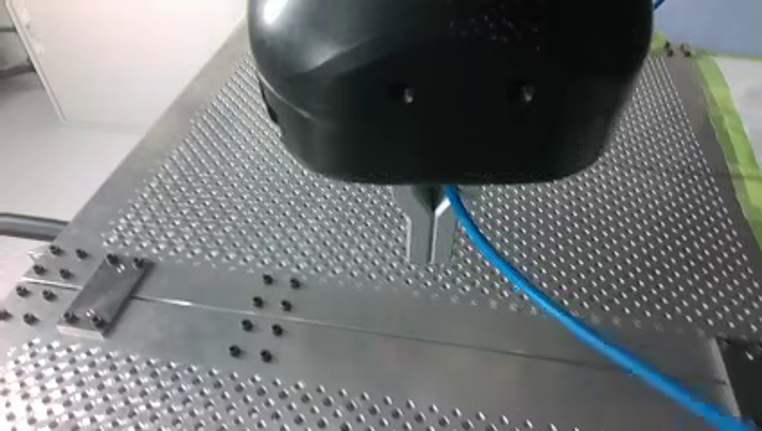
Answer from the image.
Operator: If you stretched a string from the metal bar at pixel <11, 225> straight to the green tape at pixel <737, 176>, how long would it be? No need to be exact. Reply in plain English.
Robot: Around 921 millimetres.
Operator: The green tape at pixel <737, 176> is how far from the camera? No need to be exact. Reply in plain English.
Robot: 710 millimetres from the camera.
